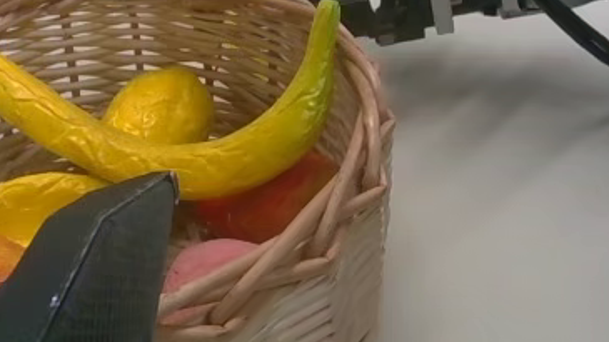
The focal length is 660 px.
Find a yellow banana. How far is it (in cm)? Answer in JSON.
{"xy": [217, 167], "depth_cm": 23.8}
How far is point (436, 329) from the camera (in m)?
0.269
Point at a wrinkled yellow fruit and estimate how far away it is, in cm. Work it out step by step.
Pixel: (166, 107)
Edge pixels: (109, 105), (212, 105)
Size in pixels = 212 − 109 = 103 px
True size ≈ 4.6 cm
Depth = focal length × true size / size in pixels = 660 × 4.6 / 103 = 29.5 cm
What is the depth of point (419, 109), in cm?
37.8
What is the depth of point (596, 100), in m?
0.382
